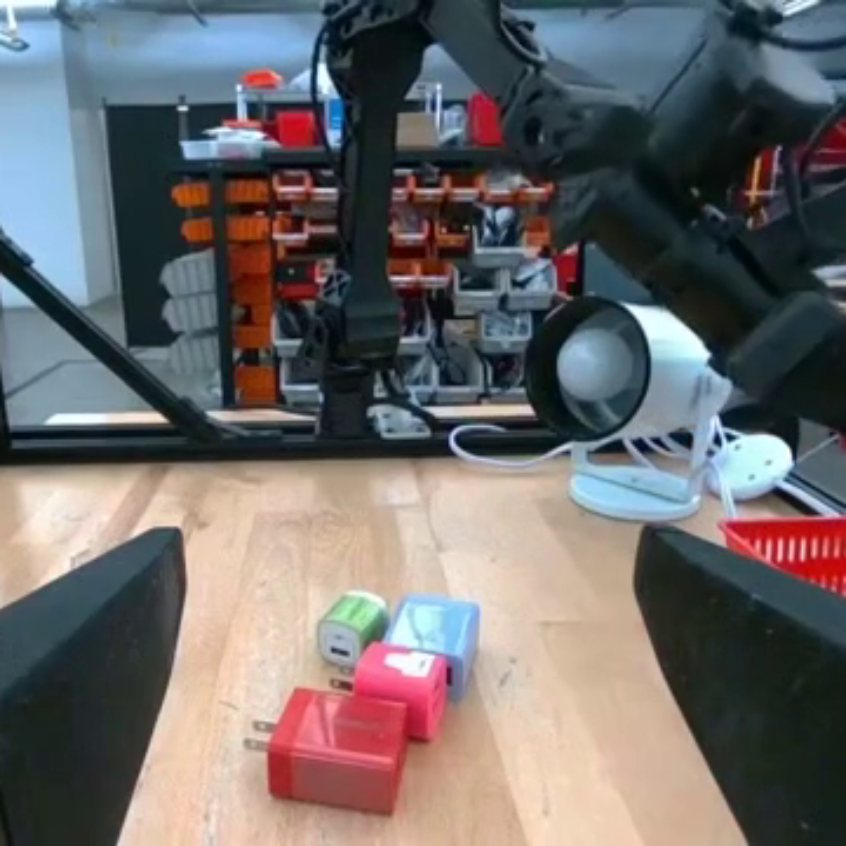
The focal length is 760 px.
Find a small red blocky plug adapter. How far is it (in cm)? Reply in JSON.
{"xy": [334, 748], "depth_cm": 31.5}
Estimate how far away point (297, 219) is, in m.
2.553
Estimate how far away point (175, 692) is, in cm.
39.5
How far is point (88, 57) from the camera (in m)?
4.490
